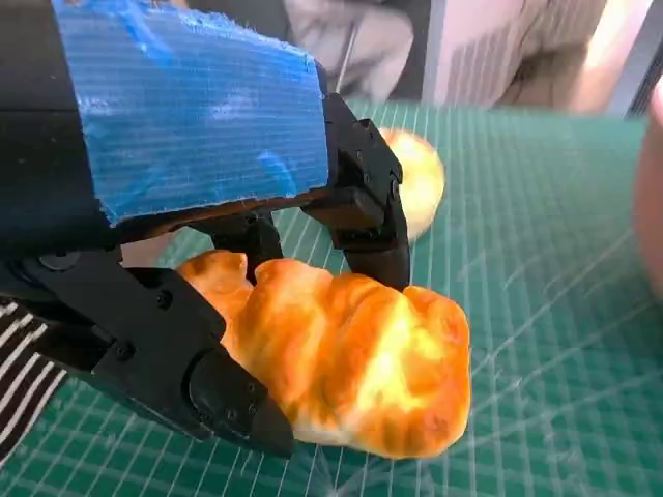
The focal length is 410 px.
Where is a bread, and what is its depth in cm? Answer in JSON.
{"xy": [363, 361], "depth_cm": 10.5}
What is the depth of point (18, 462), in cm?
16.0
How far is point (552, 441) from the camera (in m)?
0.167
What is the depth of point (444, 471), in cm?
15.7
